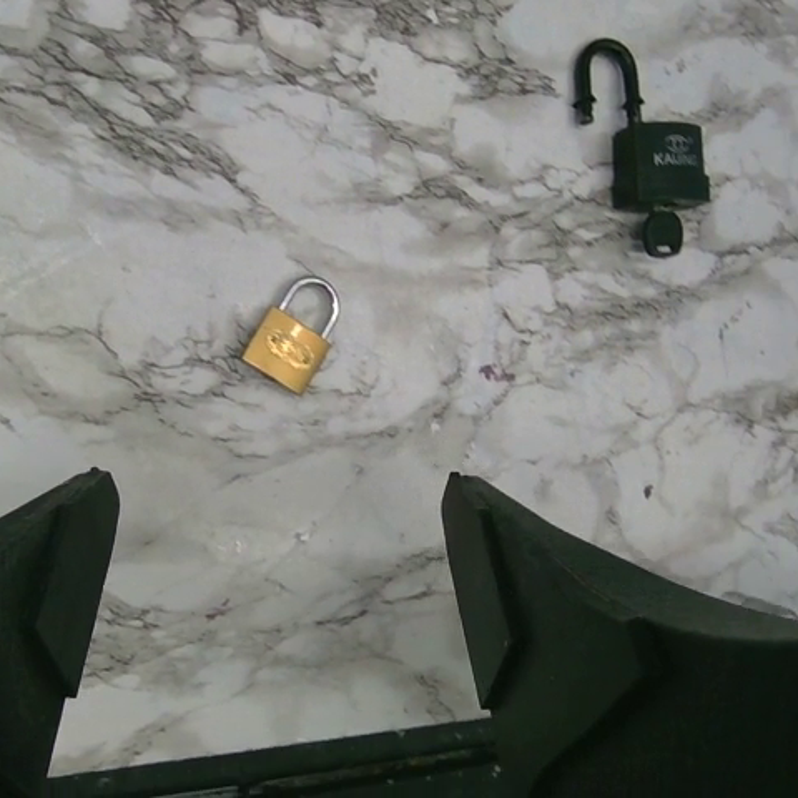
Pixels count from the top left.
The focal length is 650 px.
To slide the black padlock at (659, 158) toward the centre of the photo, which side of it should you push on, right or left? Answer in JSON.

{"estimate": "right"}

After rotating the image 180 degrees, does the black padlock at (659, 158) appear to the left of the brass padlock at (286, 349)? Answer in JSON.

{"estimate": "yes"}

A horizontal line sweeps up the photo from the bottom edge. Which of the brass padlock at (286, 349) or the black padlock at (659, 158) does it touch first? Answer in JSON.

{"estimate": "the brass padlock"}

